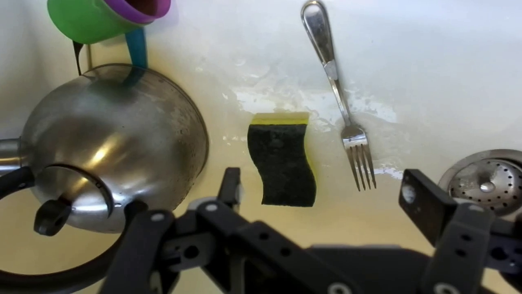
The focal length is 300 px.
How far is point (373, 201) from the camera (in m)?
0.386
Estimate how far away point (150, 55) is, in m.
0.350
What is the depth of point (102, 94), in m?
0.300
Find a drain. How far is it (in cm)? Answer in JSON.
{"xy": [489, 180], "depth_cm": 34.5}
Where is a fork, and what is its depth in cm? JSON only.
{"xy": [331, 72], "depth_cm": 31.1}
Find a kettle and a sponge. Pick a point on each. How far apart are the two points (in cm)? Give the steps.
Kettle: at (122, 134), depth ≈ 28.9 cm
Sponge: at (281, 163), depth ≈ 35.8 cm
Offset across the image ≈ 16.1 cm
Depth offset = 35.8 − 28.9 = 6.9 cm
Straight-line distance = √(offset across the image² + depth offset²) = √(16.1² + 6.9²) = 17.5 cm
